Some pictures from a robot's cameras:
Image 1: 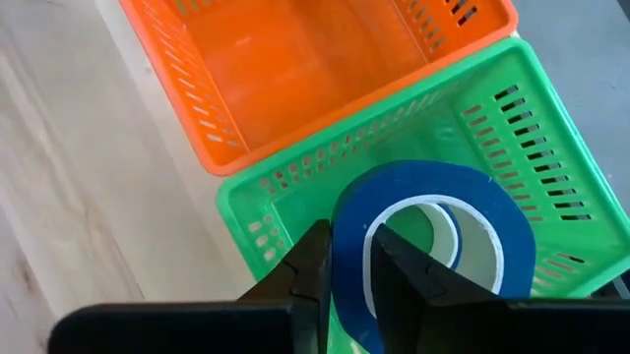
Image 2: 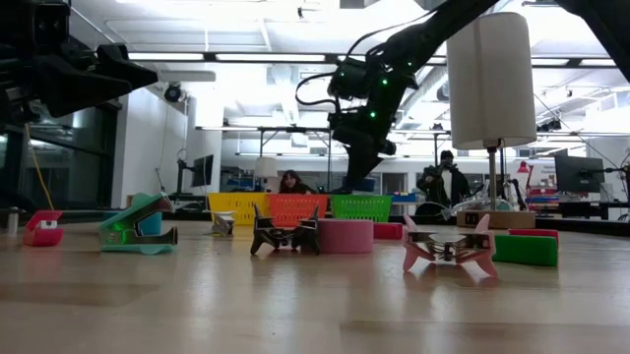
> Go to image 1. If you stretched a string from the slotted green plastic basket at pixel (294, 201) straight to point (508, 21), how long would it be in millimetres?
Close to 133 millimeters.
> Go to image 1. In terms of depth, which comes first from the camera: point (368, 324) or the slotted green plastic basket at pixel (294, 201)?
Point (368, 324), it seems.
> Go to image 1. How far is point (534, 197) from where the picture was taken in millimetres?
Close to 162 millimeters.
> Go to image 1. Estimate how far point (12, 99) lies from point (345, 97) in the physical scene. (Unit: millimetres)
Approximately 187 millimeters.
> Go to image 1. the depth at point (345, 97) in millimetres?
That's 190 millimeters.
